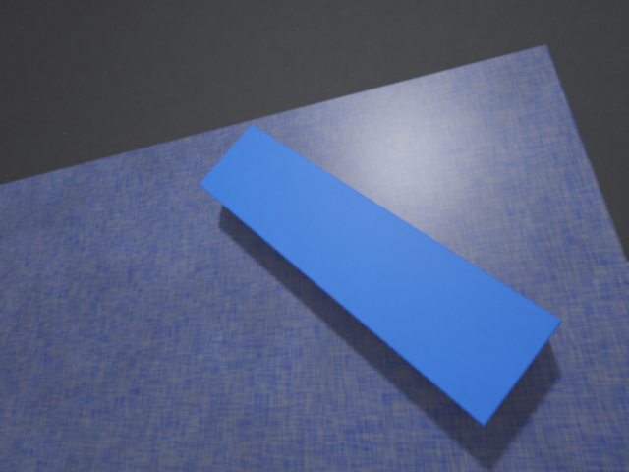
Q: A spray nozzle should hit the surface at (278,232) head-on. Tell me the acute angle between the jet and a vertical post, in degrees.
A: 0
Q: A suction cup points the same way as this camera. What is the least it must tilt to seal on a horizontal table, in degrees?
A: 28
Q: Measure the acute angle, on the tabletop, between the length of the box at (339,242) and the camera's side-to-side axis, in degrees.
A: 42
